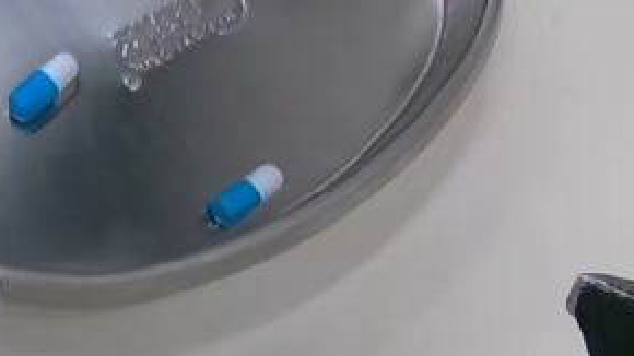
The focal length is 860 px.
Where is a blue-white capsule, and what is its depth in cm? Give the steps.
Position in the image: (261, 184)
Edges: (213, 221), (281, 170)
Size in pixels = √((281 - 213)² + (221 - 170)²) = 85 px
True size ≈ 2.1 cm
Distance from the camera = focal length · true size / size in pixels = 860 · 2.1 / 85 = 21.2 cm
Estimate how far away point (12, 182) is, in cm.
18.8
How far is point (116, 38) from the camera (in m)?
0.20
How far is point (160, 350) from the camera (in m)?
0.18
